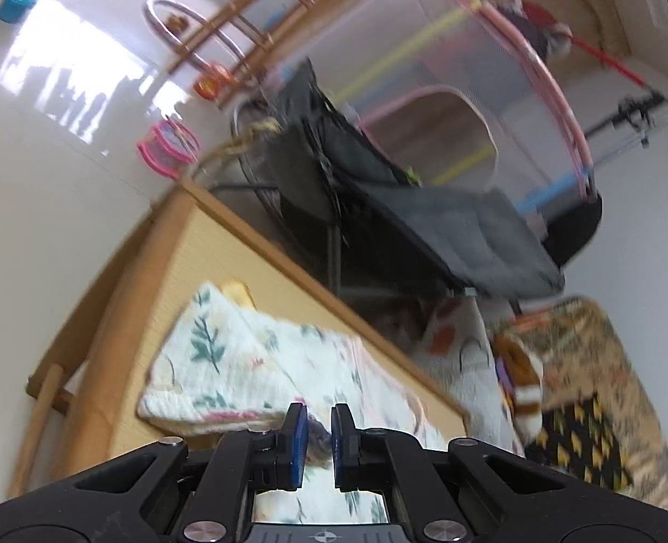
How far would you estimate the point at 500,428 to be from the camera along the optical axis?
3.115 feet

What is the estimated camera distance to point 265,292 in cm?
28.0

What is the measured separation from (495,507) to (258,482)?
0.056 meters

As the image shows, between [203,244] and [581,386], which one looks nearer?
[203,244]

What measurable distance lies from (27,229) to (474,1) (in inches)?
54.94

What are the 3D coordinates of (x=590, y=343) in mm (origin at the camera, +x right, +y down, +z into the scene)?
(1060, 268, 1409)

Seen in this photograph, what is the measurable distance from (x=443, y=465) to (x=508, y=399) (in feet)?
4.025

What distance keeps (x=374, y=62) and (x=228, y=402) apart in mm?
1298

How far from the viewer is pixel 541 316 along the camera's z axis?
1.567 meters

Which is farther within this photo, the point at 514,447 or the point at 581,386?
the point at 581,386

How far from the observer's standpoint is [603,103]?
2243mm

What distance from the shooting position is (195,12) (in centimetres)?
213.5

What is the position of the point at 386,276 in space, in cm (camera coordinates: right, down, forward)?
(10.7, 0.9, 82.5)

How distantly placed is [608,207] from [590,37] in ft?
5.392

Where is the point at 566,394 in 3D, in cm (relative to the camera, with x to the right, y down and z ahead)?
(90.0, 44.8, 132.3)

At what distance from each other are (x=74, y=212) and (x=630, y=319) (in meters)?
1.971

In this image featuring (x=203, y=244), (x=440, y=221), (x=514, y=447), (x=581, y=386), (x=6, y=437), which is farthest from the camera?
(x=581, y=386)

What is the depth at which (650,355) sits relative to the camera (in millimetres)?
1266

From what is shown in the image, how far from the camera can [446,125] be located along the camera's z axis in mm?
1269

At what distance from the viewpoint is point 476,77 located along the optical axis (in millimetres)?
1171

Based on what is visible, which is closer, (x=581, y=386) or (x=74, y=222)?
(x=74, y=222)

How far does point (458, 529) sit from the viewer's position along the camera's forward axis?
0.057m

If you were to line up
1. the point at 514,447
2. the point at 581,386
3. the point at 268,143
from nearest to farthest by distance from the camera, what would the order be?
the point at 268,143 < the point at 514,447 < the point at 581,386
